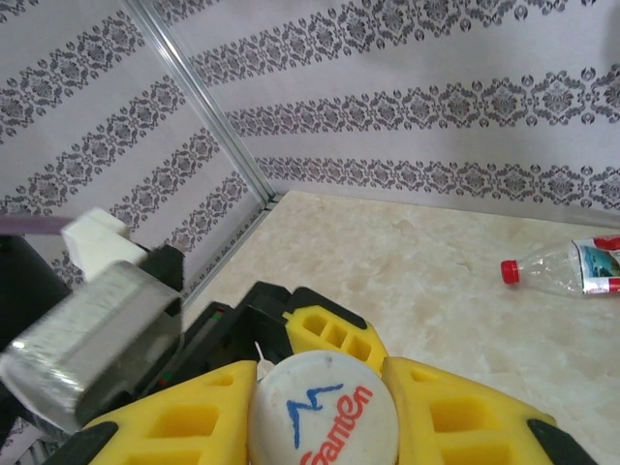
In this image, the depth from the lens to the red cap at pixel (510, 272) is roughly 50.3 centimeters.
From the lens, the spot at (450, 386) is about 7.2 centimeters away.
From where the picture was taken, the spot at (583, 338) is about 44.4 centimeters away.
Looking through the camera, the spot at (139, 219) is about 82.5 centimeters away.
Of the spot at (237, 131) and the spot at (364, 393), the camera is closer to the spot at (364, 393).
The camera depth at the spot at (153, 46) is 78.1 centimeters.
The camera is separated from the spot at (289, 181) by 94.6 centimeters.
